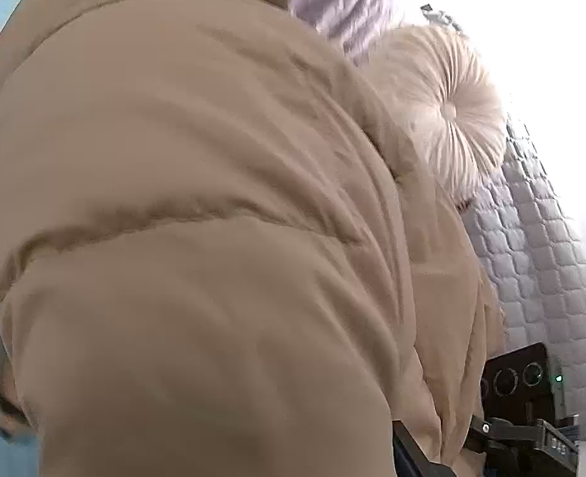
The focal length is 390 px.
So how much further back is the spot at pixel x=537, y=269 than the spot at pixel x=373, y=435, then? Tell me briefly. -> Around 92.3 cm, I think.
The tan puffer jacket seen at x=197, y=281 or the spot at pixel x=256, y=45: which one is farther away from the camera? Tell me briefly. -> The spot at pixel x=256, y=45.
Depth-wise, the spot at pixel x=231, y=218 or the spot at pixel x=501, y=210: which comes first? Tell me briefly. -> The spot at pixel x=231, y=218 is the nearer one.
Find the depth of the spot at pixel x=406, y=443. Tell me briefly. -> Estimated at 8.9 cm.
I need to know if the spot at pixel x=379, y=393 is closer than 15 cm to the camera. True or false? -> true
